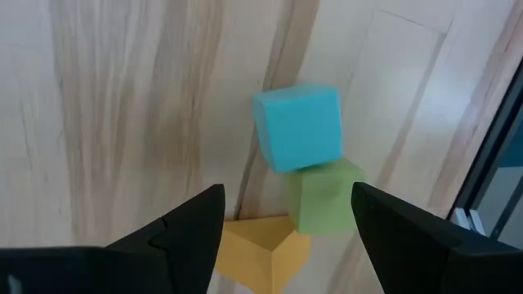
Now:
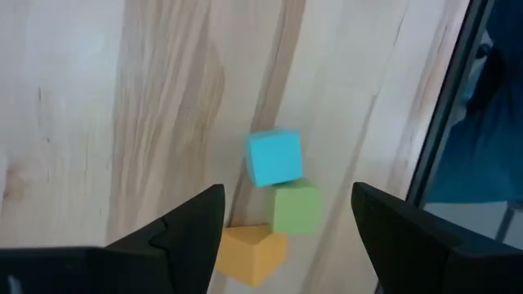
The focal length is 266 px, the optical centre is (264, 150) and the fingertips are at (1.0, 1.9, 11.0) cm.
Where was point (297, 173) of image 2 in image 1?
[333, 151]
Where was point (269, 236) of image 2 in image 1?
[289, 237]
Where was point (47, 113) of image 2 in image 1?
out of view
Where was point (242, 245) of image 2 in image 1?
[255, 249]
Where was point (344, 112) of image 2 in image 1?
[397, 59]
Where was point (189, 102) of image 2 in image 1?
[170, 47]
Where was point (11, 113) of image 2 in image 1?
out of view
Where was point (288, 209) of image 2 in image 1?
[317, 201]
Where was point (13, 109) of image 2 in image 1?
out of view
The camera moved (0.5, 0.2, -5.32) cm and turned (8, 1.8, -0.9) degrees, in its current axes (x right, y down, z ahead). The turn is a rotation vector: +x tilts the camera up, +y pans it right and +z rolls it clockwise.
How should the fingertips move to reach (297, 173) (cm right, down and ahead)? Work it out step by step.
In image 1: (333, 151)
Lens distortion: small
Without the rotation = (333, 151) rotated by (-8, -1.8, 0.9) degrees = (325, 189)
Parallax in x = 325 − 297 = 28 px
Pixels from centre = 325 − 264 = 61 px
Depth = (focal length × move right − pixels from centre × move ahead) ÷ parallax = (266 × 0.5 − 61 × (-5.32)) ÷ 28 = (133 − (-324.52)) ÷ 28 = 457.52 ÷ 28 = 16.3 cm
Right of the camera = (x − centre x) × depth ÷ focal length = (297 − 264) × 16.3 ÷ 266 = 2.0 cm
Down from the camera = (y − centre y) × depth ÷ focal length = (173 − 150) × 16.3 ÷ 266 = 1.4 cm
From the fingertips = (right, down, depth) − fingertips = (2.0, 1.4, 16.3) − (1.0, 1.9, 11.0) = (1.0, -0.5, 5.3) cm
Would the fingertips close on that exact spot? no
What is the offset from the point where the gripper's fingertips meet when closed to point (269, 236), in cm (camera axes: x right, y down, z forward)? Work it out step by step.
In image 1: (289, 237)
Lens distortion: small
Without the rotation = (289, 237) rotated by (-8, -1.8, 0.9) degrees = (280, 280)
Parallax in y = 280 − 236 = 44 px
Pixels from centre = 280 − 150 = 130 px
Depth = (focal length × move down − pixels from centre × move ahead) ÷ parallax = (266 × 0.2 − 130 × (-5.32)) ÷ 44 = (53.2 − (-691.6)) ÷ 44 = 744.8 ÷ 44 = 16.9 cm
Right of the camera = (x − centre x) × depth ÷ focal length = (269 − 264) × 16.9 ÷ 266 = 0.3 cm
Down from the camera = (y − centre y) × depth ÷ focal length = (236 − 150) × 16.9 ÷ 266 = 5.5 cm
From the fingertips = (right, down, depth) − fingertips = (0.3, 5.5, 16.9) − (1.0, 1.9, 11.0) = (-0.7, 3.6, 5.9) cm
Would the fingertips close on that exact spot? no
